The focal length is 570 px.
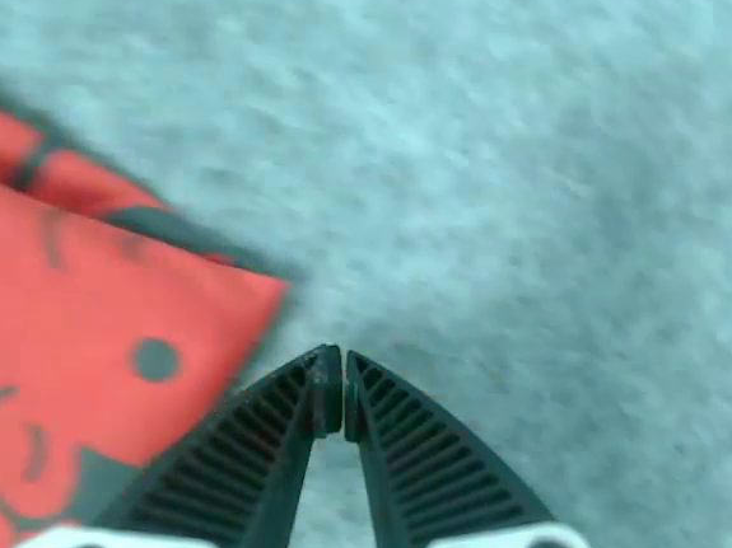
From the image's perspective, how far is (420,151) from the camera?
0.138 metres

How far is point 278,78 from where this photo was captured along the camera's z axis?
5.20 inches

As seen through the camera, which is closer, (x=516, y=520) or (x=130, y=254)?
(x=516, y=520)

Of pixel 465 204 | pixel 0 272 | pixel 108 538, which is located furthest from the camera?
pixel 465 204

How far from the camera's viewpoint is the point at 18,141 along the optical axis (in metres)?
0.121

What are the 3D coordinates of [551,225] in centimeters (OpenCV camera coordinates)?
(4.7, -1.2, 14.5)

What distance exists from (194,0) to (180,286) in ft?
0.209

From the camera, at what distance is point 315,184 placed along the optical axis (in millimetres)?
135

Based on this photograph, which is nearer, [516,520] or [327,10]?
[516,520]

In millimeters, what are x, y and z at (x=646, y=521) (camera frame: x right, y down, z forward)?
(75, 67, 153)

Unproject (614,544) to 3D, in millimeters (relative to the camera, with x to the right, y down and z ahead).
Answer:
(66, 72, 152)

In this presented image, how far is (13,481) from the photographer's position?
122mm

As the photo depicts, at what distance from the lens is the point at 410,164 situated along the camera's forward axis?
0.138 meters

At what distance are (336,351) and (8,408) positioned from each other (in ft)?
0.227

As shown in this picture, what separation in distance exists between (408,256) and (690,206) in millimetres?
78

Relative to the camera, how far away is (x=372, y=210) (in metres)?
0.137

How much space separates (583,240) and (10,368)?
0.135 m

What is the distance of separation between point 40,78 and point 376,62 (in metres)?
0.074

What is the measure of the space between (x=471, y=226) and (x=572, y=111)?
39 mm

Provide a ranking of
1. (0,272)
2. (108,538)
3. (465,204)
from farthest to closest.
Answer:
1. (465,204)
2. (0,272)
3. (108,538)

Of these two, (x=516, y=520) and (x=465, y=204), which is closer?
(x=516, y=520)

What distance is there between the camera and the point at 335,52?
13.4 cm

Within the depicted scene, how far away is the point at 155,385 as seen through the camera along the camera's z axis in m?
0.125
